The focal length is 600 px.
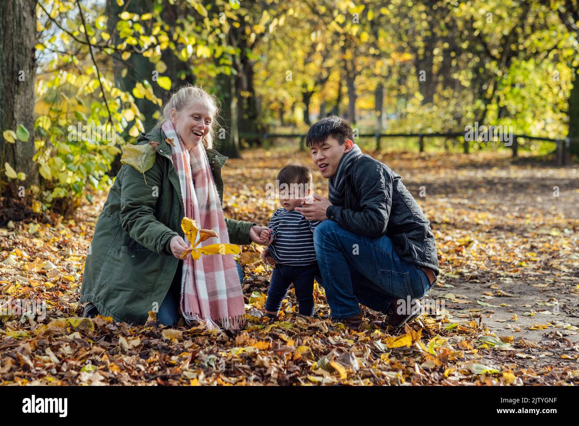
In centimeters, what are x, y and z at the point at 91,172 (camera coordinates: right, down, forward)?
(-204, -41, 614)

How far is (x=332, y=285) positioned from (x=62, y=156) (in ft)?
12.3

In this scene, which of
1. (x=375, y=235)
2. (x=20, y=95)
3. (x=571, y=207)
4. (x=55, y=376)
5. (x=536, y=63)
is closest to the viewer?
(x=55, y=376)

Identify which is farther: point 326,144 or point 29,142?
point 29,142

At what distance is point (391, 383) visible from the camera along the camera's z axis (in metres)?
2.99

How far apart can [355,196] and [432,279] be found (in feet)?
2.36

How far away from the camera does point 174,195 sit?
3.65 meters

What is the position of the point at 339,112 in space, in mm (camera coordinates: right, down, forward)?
(3374, -6747, 40250)

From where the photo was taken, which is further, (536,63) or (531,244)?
(536,63)

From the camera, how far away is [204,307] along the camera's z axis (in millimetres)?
3625

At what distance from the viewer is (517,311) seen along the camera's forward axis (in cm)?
456

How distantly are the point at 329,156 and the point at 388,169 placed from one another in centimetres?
37

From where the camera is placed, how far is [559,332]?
396cm

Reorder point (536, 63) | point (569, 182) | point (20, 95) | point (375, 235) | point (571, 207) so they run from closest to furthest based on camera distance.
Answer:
point (375, 235) → point (20, 95) → point (571, 207) → point (569, 182) → point (536, 63)

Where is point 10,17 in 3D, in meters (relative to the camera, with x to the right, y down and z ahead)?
(-2.85, -2.00, 6.11)

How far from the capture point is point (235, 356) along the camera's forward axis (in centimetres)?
316

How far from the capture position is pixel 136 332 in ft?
11.4

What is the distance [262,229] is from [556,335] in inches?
80.5

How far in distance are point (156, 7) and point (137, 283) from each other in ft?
15.4

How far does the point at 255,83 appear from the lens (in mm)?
23062

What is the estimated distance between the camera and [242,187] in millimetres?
10562

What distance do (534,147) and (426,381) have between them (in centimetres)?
1686
